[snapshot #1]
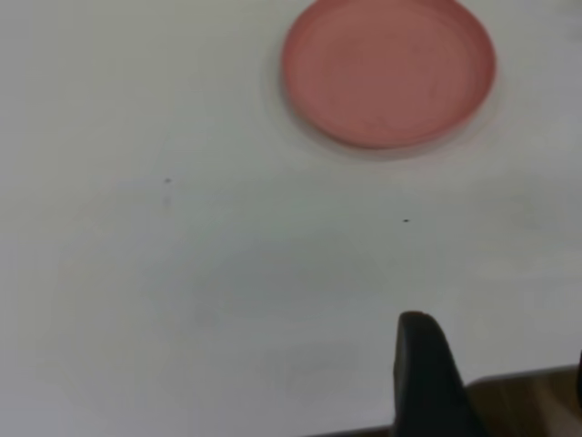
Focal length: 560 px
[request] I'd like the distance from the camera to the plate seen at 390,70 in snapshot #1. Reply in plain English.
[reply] The plate seen at 390,70 in snapshot #1 sits 0.540 metres from the camera.
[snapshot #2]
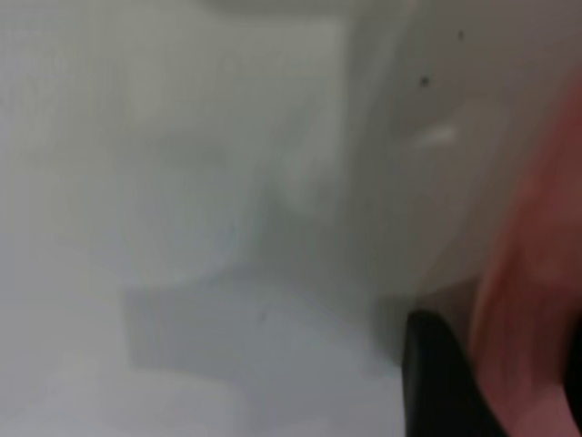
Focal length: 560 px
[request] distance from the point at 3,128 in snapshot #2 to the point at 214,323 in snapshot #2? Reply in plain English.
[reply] The segment joining the point at 3,128 in snapshot #2 and the point at 214,323 in snapshot #2 has a length of 0.066 metres.
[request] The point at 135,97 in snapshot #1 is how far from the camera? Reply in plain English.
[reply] In camera coordinates, the point at 135,97 in snapshot #1 has a depth of 0.537 metres.
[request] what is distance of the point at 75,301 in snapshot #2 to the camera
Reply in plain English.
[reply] The z-distance from the camera to the point at 75,301 in snapshot #2 is 0.140 metres.
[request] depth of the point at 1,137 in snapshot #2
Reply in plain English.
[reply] The distance between the lens and the point at 1,137 in snapshot #2 is 0.125 metres.
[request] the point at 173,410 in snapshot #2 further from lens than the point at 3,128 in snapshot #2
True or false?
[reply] True
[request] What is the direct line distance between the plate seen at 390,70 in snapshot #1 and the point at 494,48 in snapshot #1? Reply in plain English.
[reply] A string stretched from the plate seen at 390,70 in snapshot #1 to the point at 494,48 in snapshot #1 would measure 0.106 metres.
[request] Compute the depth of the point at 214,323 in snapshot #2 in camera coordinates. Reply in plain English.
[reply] The estimated depth of the point at 214,323 in snapshot #2 from the camera is 0.140 metres.
